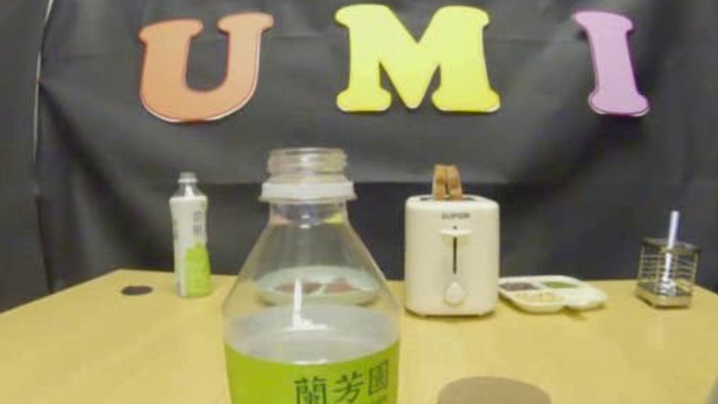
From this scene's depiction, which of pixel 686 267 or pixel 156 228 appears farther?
pixel 156 228

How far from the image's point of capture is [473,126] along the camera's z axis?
86.5cm

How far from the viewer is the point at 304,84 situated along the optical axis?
87.9 centimetres

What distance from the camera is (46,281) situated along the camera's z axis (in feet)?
2.457

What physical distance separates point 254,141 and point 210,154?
9.1 centimetres

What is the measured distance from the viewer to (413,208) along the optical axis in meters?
0.550

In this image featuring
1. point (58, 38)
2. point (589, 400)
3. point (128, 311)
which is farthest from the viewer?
point (58, 38)

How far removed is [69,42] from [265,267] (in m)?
0.990

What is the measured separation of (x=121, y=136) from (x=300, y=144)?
1.215ft

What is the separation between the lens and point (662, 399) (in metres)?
0.273

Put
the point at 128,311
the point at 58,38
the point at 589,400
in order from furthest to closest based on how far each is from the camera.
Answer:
1. the point at 58,38
2. the point at 128,311
3. the point at 589,400

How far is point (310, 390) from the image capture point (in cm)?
11.3

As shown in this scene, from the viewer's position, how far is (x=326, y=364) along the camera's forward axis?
11.5 cm

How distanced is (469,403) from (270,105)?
0.743 metres

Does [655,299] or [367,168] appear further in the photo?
[367,168]

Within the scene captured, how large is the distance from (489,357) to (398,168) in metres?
0.530

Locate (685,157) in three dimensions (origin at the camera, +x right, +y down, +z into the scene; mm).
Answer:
(747, -143, 829)

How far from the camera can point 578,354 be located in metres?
0.391

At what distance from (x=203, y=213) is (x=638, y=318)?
63.7cm

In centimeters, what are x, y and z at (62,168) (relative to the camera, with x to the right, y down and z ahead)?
(-61.1, -9.8, 78.8)

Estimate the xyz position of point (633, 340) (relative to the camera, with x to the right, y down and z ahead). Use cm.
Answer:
(31.4, 16.9, 41.8)

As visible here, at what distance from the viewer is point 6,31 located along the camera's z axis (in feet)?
2.096

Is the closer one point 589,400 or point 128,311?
point 589,400
